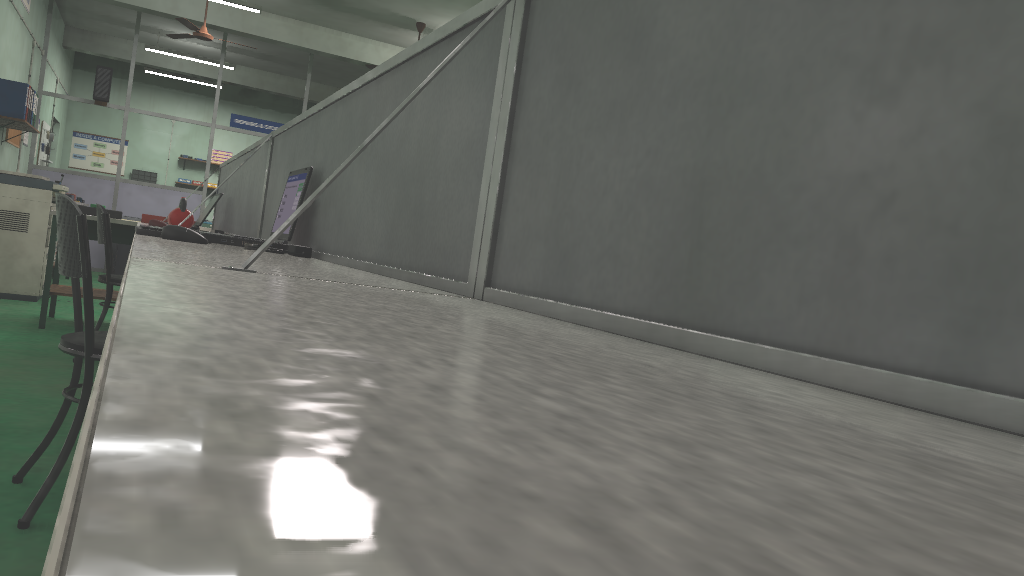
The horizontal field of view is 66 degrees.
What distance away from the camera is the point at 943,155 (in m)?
0.499

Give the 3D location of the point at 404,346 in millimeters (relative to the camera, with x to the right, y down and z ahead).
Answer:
(-59, 32, 438)

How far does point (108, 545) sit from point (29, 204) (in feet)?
23.681

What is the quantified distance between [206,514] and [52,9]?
457.13 inches

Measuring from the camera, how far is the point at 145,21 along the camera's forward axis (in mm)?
10678

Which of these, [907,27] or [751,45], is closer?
[907,27]

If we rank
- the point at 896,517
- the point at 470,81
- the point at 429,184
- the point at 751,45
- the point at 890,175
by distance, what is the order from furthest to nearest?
the point at 429,184, the point at 470,81, the point at 751,45, the point at 890,175, the point at 896,517

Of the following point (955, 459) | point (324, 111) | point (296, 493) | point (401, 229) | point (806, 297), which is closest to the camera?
point (296, 493)

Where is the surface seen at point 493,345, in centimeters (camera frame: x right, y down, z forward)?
(-1.2, 3.7, 51.3)

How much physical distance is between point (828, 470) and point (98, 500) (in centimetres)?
21.6

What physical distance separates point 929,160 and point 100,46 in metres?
13.445

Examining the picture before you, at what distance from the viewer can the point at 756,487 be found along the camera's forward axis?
0.223 m

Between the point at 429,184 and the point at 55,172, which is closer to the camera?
the point at 429,184

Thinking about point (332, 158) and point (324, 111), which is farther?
point (324, 111)

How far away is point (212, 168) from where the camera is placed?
14.475 meters

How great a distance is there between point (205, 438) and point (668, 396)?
0.812 feet

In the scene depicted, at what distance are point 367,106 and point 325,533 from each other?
1.808 metres

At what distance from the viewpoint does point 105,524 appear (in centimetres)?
13.1

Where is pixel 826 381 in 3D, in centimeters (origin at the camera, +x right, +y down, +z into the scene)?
(21.8, 6.5, 55.0)

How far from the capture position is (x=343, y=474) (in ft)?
0.586

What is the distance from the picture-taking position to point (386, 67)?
1.713m

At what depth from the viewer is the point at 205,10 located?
8723mm

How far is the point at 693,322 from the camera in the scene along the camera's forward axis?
2.294ft
